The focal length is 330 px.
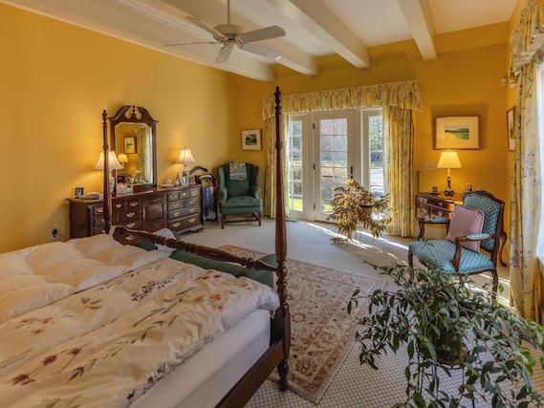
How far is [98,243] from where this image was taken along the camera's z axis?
2.46 m

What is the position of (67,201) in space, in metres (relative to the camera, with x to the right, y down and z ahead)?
(-2.68, -0.04, 4.30)

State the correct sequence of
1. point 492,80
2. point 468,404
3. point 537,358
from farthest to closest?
point 492,80 > point 537,358 > point 468,404

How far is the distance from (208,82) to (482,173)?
16.1 feet

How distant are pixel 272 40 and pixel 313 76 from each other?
1.50m

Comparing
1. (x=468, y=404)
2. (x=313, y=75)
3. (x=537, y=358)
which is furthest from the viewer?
(x=313, y=75)

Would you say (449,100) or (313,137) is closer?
(449,100)

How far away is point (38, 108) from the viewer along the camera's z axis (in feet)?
12.9

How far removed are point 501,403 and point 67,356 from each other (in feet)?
4.85

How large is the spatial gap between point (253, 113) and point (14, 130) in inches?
161

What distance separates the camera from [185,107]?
589 centimetres

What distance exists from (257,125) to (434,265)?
4758 millimetres

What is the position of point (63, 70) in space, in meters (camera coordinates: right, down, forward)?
(-2.63, -1.69, 4.15)

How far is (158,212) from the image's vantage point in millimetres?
4999

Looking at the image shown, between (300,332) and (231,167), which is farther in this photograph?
(231,167)

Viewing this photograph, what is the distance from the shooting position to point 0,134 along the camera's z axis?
3653 mm

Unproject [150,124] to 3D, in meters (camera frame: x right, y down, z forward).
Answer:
(-1.93, -1.26, 5.20)

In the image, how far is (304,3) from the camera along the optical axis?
322 cm

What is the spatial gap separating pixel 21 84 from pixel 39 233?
176 centimetres

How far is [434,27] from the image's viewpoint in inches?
168

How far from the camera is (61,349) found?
1.26 meters

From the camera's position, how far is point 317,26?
11.6ft
